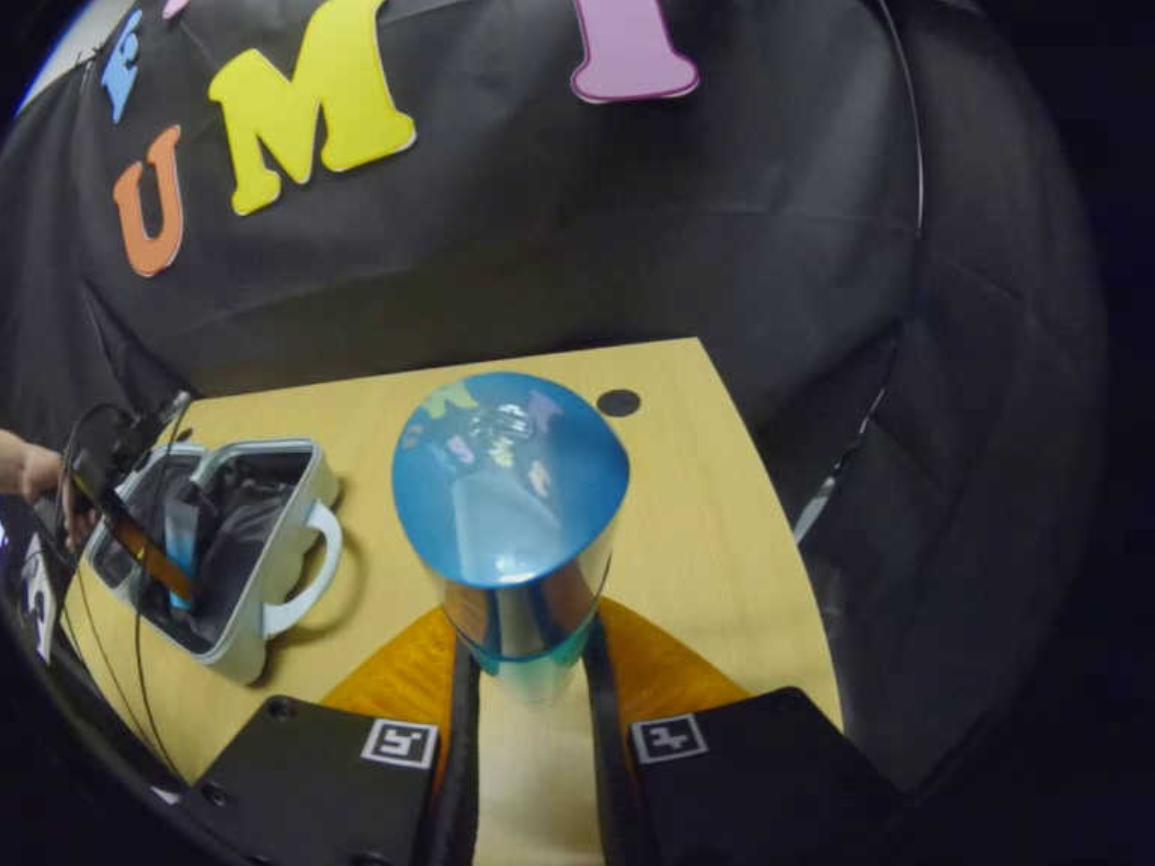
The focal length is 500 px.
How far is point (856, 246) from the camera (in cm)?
63.0
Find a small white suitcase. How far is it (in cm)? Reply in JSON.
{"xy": [271, 592], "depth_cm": 42.0}
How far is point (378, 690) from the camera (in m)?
0.095
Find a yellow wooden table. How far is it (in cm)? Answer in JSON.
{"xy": [723, 552], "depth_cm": 42.5}
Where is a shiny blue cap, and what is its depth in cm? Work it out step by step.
Location: (509, 480)
Edge pixels: (394, 494), (608, 547)
Apparent size = √((608 - 394)² + (547 - 494)²) = 220 px
Actual size ≈ 3.4 cm
Distance = focal length · actual size / apparent size = 500 · 3.4 / 220 = 7.7 cm
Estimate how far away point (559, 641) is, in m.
0.091
